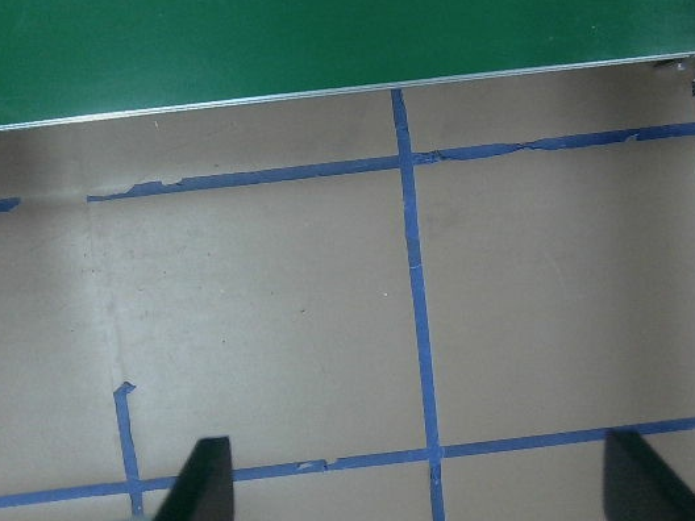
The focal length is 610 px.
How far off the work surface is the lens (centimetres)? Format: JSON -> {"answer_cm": 47.8}
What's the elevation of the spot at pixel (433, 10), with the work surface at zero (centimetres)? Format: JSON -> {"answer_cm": 8.0}
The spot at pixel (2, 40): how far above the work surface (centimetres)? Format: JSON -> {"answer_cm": 8.1}
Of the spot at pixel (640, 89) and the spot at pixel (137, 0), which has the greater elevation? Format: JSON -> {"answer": "spot at pixel (137, 0)"}
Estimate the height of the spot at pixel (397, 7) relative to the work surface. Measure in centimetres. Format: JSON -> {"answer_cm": 8.1}
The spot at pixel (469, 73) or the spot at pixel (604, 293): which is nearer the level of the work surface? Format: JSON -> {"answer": "spot at pixel (604, 293)"}
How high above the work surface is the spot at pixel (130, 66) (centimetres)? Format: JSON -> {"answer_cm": 8.2}
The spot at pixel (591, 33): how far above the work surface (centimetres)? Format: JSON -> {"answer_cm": 7.8}
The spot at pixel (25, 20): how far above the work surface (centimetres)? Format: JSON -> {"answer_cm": 8.1}
